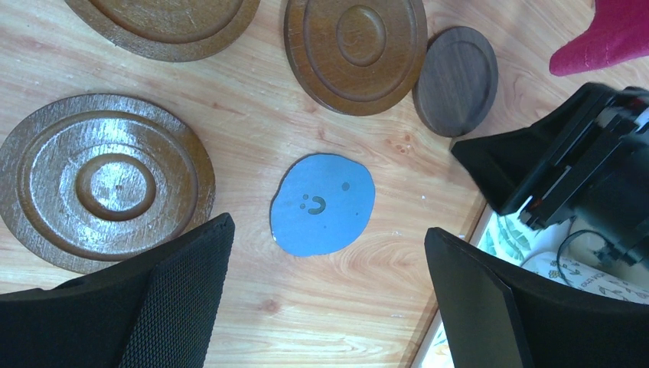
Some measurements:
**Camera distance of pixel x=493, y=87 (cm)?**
Pixel x=493, y=87 sits about 29.4cm away.

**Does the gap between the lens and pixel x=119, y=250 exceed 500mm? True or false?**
False.

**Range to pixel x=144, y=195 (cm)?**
It's 20.0cm away.

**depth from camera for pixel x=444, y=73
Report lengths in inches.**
I'd say 10.7in.

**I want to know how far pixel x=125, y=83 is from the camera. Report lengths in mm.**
189mm, roughly.

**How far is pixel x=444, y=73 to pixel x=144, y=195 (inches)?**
approx 9.5in

